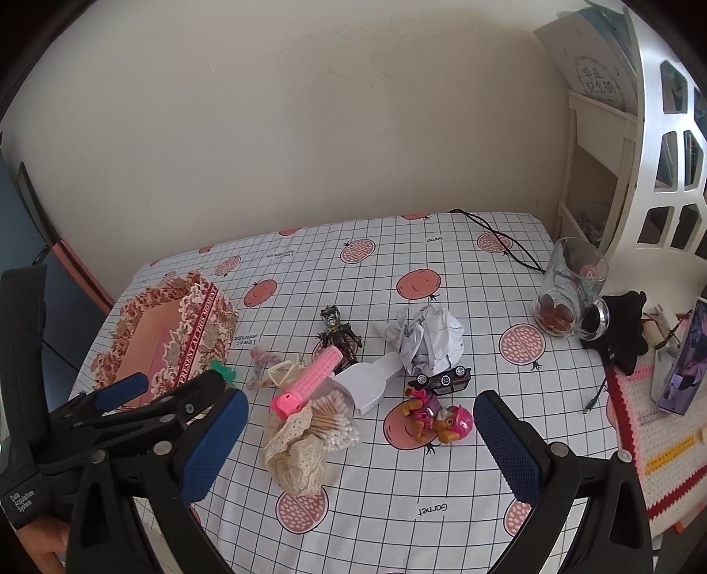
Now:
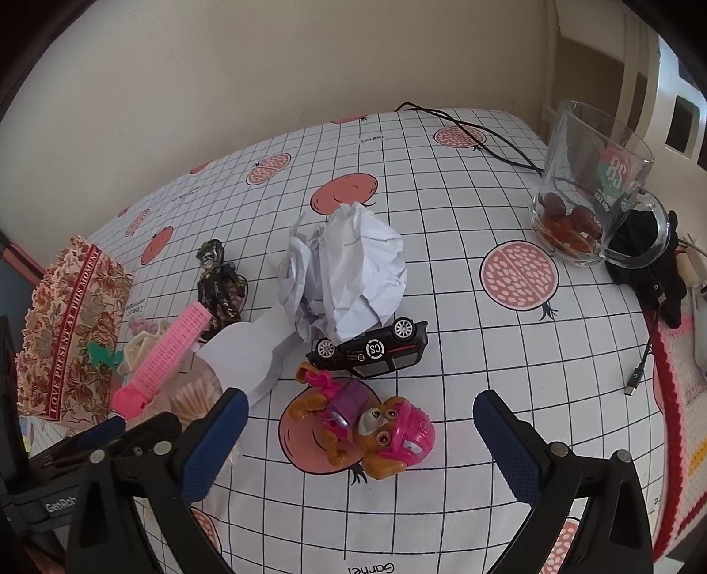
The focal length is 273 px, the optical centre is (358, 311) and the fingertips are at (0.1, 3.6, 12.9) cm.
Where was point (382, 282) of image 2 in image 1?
[454, 348]
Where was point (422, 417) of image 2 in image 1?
[468, 413]
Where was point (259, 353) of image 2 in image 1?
[375, 381]
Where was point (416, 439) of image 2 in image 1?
[465, 421]
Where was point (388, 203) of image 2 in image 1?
[448, 295]
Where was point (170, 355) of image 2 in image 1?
[317, 378]
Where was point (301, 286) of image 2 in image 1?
[417, 347]
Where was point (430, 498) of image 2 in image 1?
[468, 461]
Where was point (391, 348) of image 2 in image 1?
[453, 380]
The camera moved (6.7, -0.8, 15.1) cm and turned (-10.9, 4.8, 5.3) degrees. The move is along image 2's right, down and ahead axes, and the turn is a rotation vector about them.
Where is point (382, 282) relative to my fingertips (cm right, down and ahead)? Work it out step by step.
Match in image 1: (454, 348)
Lens distortion: too large to triangulate
Depth by eye ≈ 13.0 cm
Right of the camera = (x − centre x) × depth / focal length = (382 − 358) × 13.0 / 273 = 1.1 cm
Down from the camera = (y − centre y) × depth / focal length = (282 − 311) × 13.0 / 273 = -1.4 cm
Offset = (right, down, depth) − fingertips = (1.1, -1.4, 13.0) − (0.1, 3.6, 12.9) = (1.0, -5.0, 0.1) cm
Between the fingers? no
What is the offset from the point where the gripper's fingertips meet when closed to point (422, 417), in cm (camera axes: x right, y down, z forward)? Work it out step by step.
Match in image 1: (468, 413)
Lens distortion: too large to triangulate
Depth by eye ≈ 12.5 cm
Right of the camera ≈ 3.1 cm
Down from the camera ≈ 5.2 cm
Offset = (right, down, depth) − fingertips = (3.1, 5.2, 12.5) − (0.1, 3.6, 12.9) = (3.0, 1.6, -0.4) cm
Between the fingers? maybe
